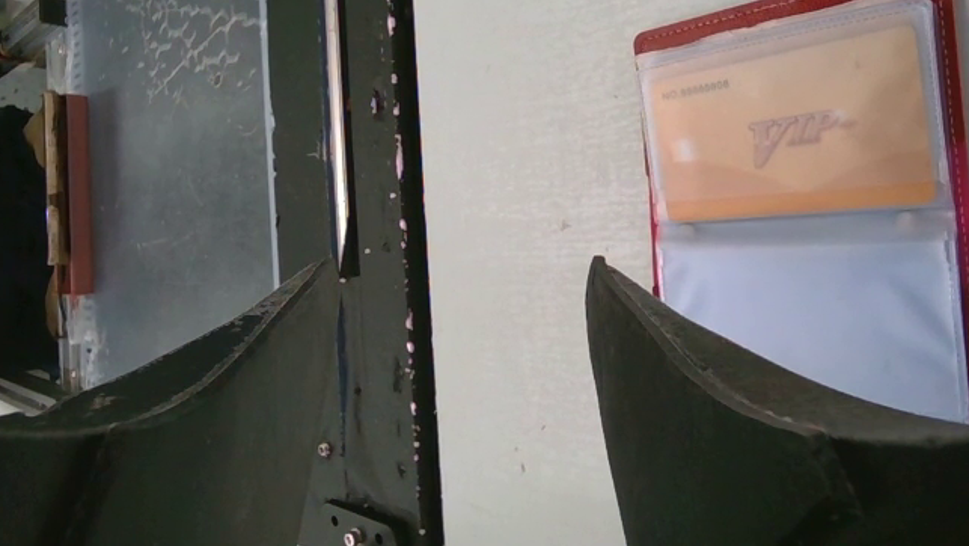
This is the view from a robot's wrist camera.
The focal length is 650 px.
**Give me the side offset to the black base rail at column 372, row 70, measured from the fingertips. No need to be exact.**
5 cm to the left

**What side-to-side motion aligns the claw with the pale-blue sleeve at column 810, row 303? No need to be exact.**
12 cm to the right

**you're the gripper. is the golden-brown card at column 793, row 121 less than 5.5 cm from your fingertips? Yes or no?**
No

**How far away along the pointing direction is the black base rail at column 372, row 70 from the gripper fingertips? No need to be exact.**
21 cm

